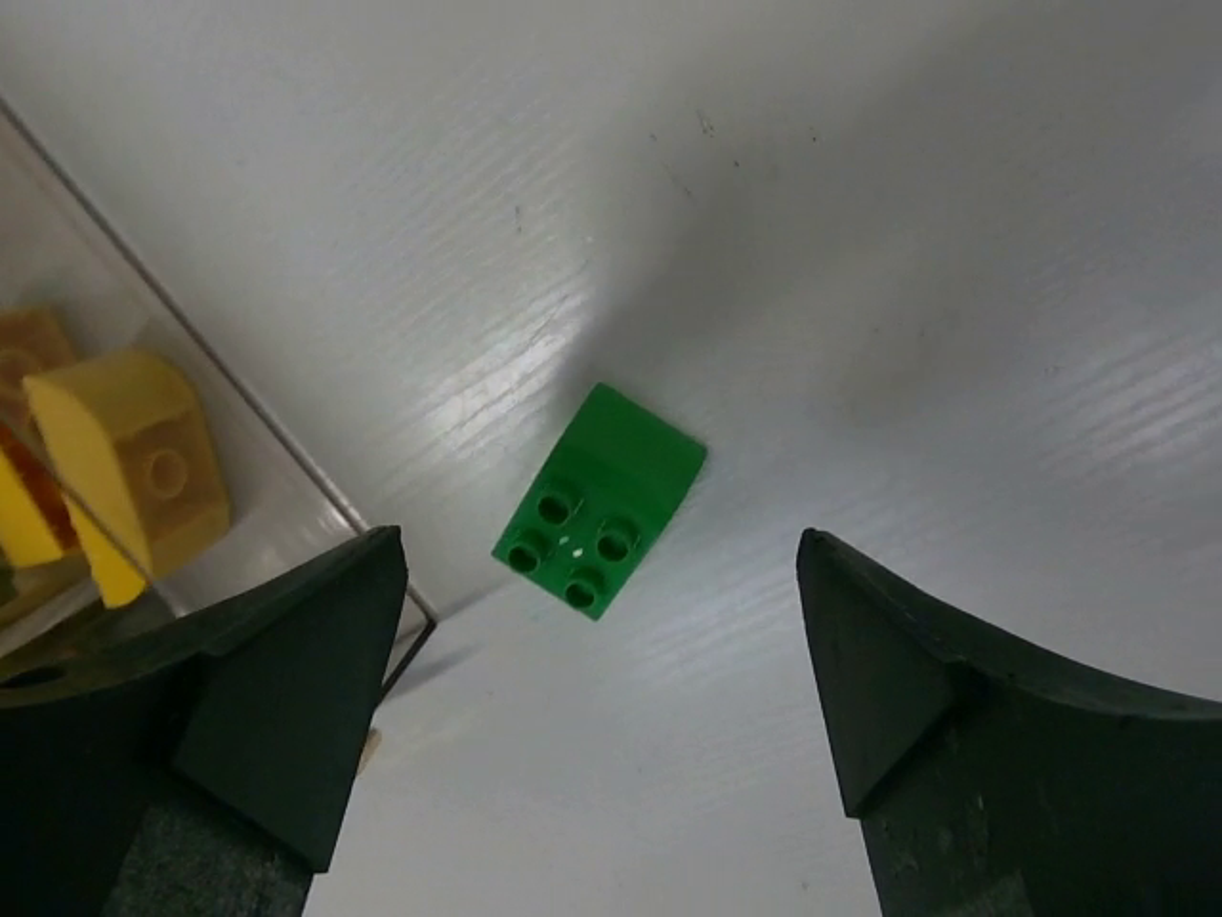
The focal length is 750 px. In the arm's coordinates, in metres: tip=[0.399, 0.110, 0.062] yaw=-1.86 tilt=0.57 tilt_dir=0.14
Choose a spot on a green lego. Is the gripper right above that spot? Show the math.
Green lego: pixel (617, 476)
Where the gripper would land: (630, 500)
Gap right in the picture ≈ -0.004 m
Gap up in the picture ≈ 0.005 m
Picture right, in the arm's axes = (cos(yaw), sin(yaw)) = (cos(-1.86), sin(-1.86)) = (-0.285, -0.958)
Picture up, in the arm's axes = (-sin(yaw), cos(yaw)) = (0.958, -0.285)
Move = gap right × picture right + gap up × picture up = -0.004 × (-0.285, -0.958) + 0.005 × (0.958, -0.285) = (0.006, 0.002) m
Goal = tip + move = (0.399, 0.110) + (0.006, 0.002) = (0.405, 0.112) m
Length of the move = √(0.006² + 0.002²) = 0.006 m
Lined up (within 0.02 m)? 0.006 < 0.02, so yes
